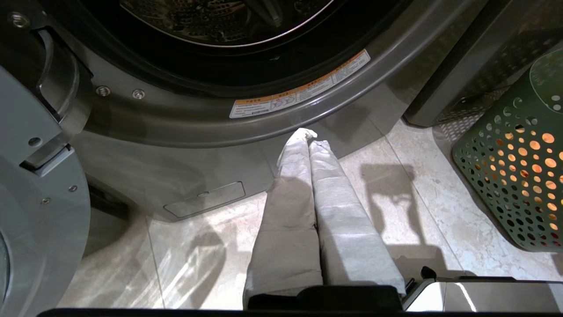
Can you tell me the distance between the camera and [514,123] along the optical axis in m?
0.556

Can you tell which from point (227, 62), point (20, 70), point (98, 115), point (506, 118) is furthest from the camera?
point (506, 118)

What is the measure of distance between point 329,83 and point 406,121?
457mm

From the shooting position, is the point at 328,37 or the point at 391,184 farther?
the point at 391,184

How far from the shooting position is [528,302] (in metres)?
0.422

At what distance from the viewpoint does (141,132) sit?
1.171 ft

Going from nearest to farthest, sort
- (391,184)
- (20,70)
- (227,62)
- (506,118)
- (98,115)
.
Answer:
(20,70), (98,115), (227,62), (506,118), (391,184)

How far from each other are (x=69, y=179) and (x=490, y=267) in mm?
838

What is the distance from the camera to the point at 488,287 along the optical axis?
430mm

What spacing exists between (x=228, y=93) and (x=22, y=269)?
28.2cm

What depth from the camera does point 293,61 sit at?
0.441 m

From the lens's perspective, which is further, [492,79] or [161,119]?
[492,79]

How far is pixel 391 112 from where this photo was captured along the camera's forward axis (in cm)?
64.1

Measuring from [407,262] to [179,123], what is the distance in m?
0.597

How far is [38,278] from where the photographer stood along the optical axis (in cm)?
27.2

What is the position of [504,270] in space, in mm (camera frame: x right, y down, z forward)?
(527, 261, 672)

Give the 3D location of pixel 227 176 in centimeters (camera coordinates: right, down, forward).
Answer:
(-10.4, 2.9, 54.5)

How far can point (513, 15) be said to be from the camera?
478 mm

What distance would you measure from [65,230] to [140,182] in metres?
0.175

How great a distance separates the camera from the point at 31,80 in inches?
8.65

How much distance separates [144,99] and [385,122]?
533 millimetres

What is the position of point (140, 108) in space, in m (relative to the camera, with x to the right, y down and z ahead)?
(-0.173, -0.065, 0.349)

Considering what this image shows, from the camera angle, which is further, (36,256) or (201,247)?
(201,247)
